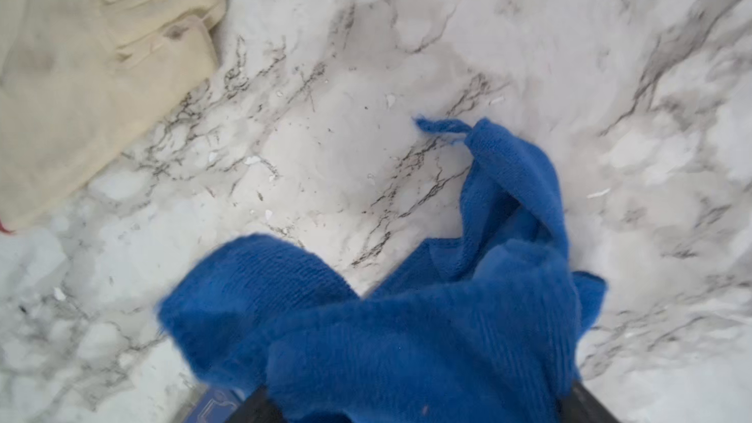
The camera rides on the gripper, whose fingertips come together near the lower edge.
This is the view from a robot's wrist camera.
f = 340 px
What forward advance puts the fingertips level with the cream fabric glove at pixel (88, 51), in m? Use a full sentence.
Projected onto the approach axis, the distance from the fingertips to the cream fabric glove at pixel (88, 51) comes to 0.169 m.
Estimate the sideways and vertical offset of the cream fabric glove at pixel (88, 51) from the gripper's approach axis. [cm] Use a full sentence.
The in-plane displacement from the gripper axis to the cream fabric glove at pixel (88, 51) amounts to 20.5 cm to the left and 7.4 cm up.
